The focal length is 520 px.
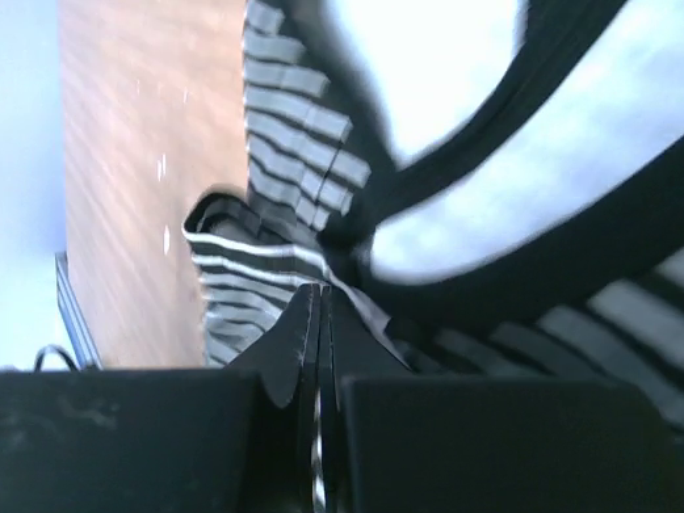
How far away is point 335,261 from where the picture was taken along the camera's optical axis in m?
0.15

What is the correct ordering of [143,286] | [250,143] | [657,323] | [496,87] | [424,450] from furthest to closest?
[143,286]
[250,143]
[496,87]
[657,323]
[424,450]

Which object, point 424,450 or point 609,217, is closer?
point 424,450

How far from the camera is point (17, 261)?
645 mm

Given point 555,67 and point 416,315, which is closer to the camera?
point 555,67

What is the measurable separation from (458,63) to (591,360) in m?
0.07

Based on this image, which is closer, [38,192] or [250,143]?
[250,143]

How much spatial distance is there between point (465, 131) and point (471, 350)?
4.7 cm

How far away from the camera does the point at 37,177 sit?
23.99 inches

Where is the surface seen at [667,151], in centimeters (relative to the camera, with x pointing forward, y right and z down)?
(8.0, 5.1, -1.6)

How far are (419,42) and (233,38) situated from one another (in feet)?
0.37

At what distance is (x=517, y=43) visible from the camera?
0.323 feet

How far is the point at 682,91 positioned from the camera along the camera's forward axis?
0.256 feet

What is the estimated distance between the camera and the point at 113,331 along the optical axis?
0.44 m

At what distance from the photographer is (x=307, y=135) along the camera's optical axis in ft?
0.51

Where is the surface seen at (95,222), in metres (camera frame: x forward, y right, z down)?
(0.464, -0.226, -0.031)

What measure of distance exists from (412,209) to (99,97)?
0.37 metres

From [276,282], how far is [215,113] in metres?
0.09

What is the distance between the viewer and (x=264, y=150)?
0.587 ft

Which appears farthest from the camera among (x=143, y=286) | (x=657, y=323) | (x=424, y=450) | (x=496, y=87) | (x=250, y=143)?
(x=143, y=286)

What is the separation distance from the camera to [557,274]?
3.74 inches

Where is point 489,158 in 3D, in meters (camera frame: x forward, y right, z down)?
(0.105, 0.030, -0.020)

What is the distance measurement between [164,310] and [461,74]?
258mm
